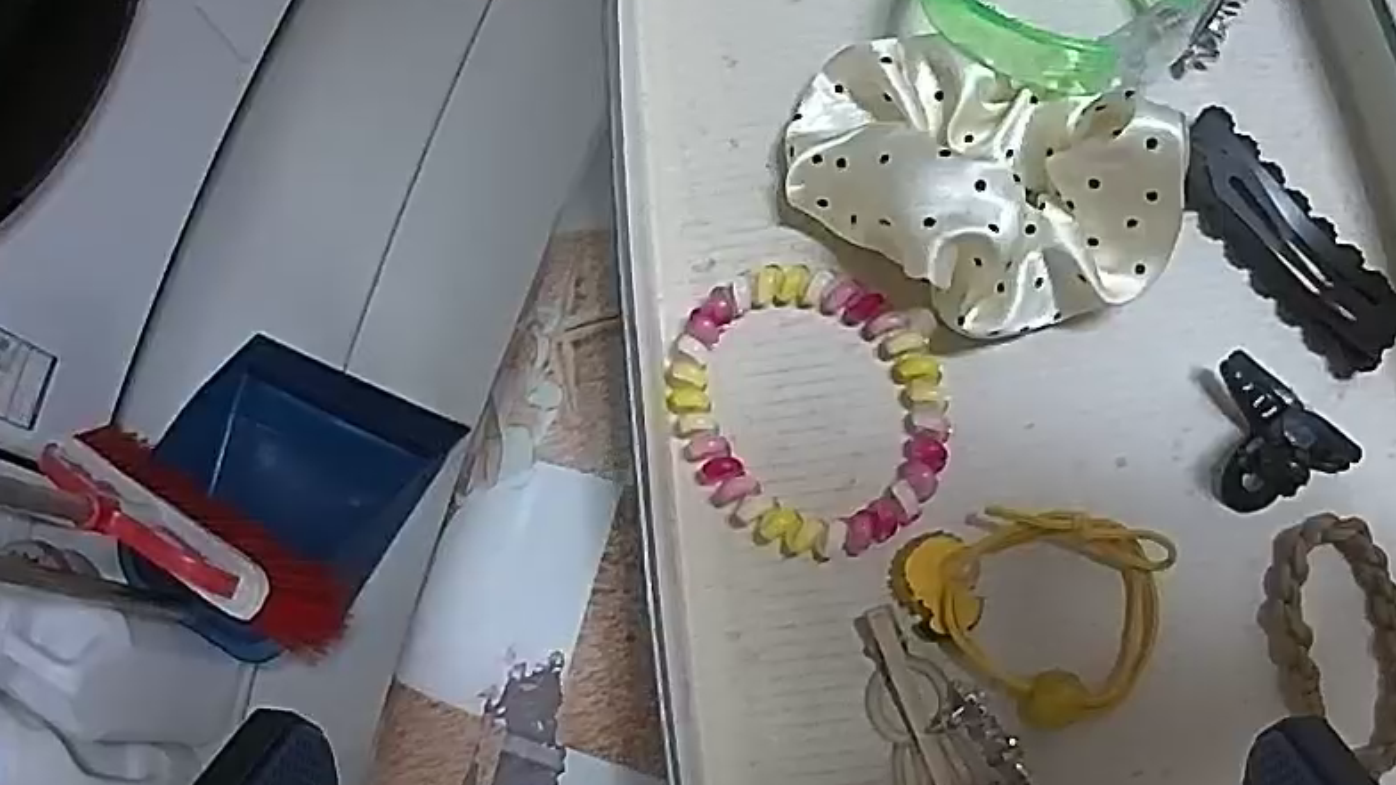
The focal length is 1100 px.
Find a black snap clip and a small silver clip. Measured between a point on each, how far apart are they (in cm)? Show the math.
Black snap clip: at (1298, 260), depth ≈ 26.2 cm
Small silver clip: at (957, 741), depth ≈ 24.2 cm
Difference across the image ≈ 14.8 cm
Depth difference = 26.2 - 24.2 = 2.0 cm
Distance = sqrt(difference across the image^2 + depth difference^2) = sqrt(14.8^2 + 2.0^2) = 14.9 cm
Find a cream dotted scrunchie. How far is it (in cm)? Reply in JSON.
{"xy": [983, 189], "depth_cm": 23.6}
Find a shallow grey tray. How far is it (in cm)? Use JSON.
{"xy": [1382, 54], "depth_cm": 25.9}
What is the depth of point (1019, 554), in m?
0.252
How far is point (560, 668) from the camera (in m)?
0.257
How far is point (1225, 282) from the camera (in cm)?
26.7
